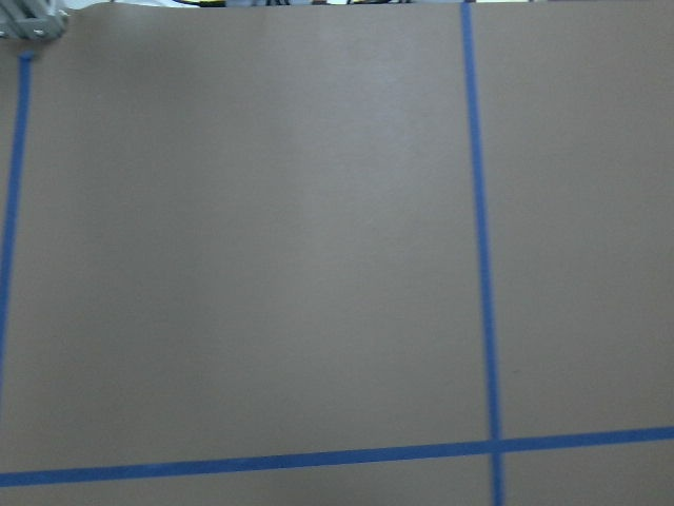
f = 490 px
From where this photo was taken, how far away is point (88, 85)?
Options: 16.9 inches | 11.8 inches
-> 16.9 inches
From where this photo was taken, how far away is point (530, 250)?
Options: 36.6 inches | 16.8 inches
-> 16.8 inches
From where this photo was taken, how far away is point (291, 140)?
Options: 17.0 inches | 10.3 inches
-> 17.0 inches
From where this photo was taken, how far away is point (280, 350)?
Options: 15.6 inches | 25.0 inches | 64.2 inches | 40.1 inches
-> 15.6 inches
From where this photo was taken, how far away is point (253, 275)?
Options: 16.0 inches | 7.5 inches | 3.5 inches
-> 16.0 inches
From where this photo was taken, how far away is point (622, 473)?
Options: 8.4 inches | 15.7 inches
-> 15.7 inches
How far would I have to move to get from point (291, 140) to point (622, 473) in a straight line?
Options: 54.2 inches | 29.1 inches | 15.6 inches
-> 15.6 inches
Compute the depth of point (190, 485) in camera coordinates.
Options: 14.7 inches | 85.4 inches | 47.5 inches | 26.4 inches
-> 14.7 inches
